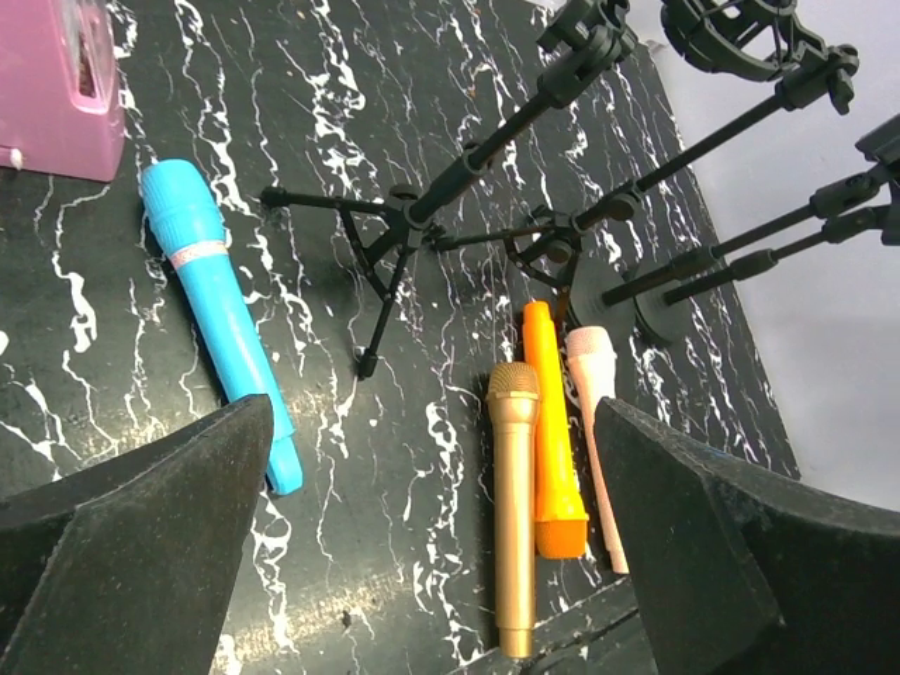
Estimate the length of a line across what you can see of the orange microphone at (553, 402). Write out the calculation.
Real size ≈ 23.4 cm
Edge pixels: (548, 303), (563, 557)
Apparent size = √((563 − 548)² + (557 − 303)²) = 254 px
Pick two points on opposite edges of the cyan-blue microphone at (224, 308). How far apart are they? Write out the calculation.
Real size ≈ 23.1 cm
Edge pixels: (159, 162), (302, 480)
Apparent size = √((302 − 159)² + (480 − 162)²) = 349 px
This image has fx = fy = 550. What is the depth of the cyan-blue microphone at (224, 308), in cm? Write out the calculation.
Depth = focal length × real size ÷ apparent size = 550 × 23.1 ÷ 349 = 36.4 cm
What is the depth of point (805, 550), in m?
0.07
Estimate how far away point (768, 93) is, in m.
0.77
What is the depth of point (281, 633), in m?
0.36
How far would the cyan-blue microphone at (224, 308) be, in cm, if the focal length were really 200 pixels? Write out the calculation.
Depth = focal length × real size ÷ apparent size = 200 × 23.1 ÷ 349 = 13.2 cm
